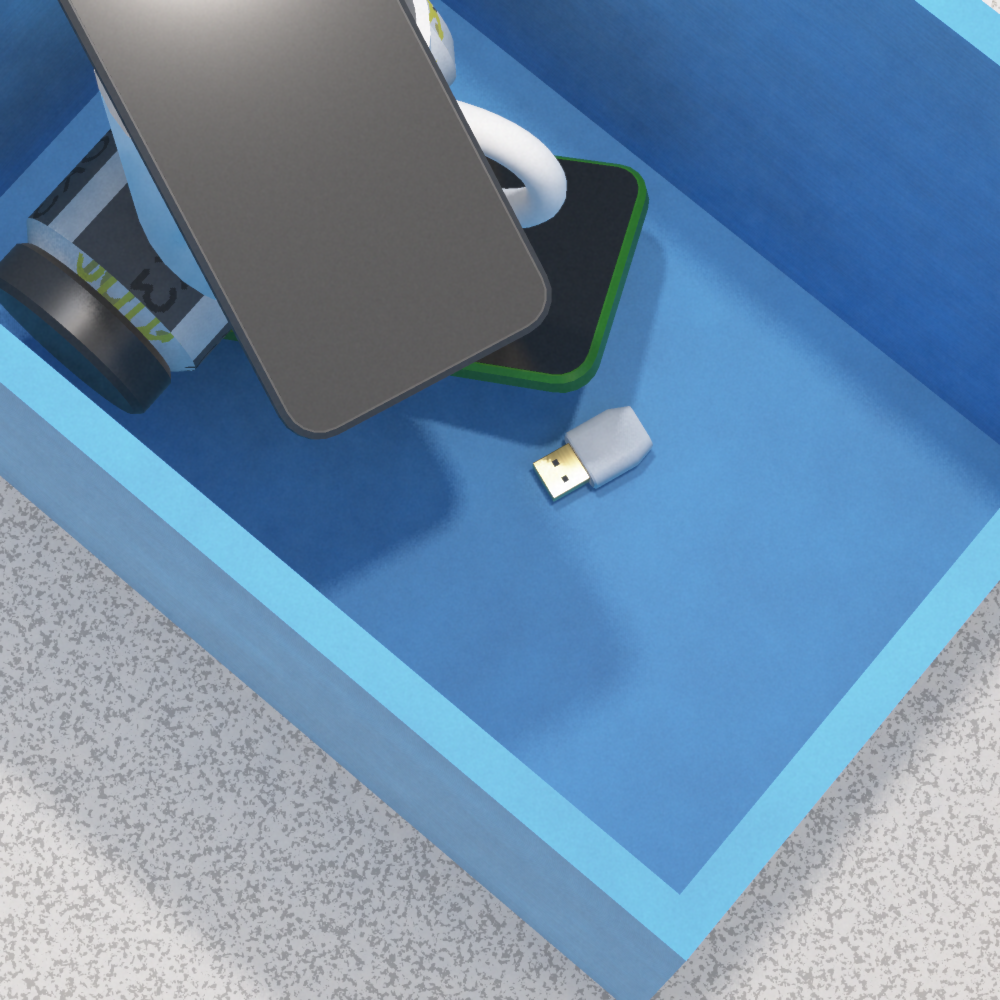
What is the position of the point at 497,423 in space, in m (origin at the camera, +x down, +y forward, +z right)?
(-0.022, 0.830, -0.001)

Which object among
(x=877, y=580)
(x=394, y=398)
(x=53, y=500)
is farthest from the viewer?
(x=877, y=580)

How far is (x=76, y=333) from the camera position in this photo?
2.475ft

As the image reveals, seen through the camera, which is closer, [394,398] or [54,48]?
[394,398]

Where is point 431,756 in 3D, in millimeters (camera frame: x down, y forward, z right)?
(54, 609, -14)

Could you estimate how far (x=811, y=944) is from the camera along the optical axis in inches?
31.50

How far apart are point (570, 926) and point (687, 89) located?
225 mm

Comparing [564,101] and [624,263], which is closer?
[624,263]

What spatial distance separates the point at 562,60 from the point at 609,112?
21 mm

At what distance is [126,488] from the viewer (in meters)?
0.603

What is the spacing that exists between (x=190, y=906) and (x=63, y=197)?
19.8 centimetres

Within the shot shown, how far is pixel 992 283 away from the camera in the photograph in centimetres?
73.1

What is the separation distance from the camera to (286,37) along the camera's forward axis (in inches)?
26.06

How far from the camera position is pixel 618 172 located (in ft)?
2.635

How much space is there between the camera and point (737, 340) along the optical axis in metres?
0.836

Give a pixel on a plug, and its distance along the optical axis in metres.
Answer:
(595, 452), 0.818 metres

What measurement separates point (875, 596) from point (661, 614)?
0.061m

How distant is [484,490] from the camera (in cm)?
82.6
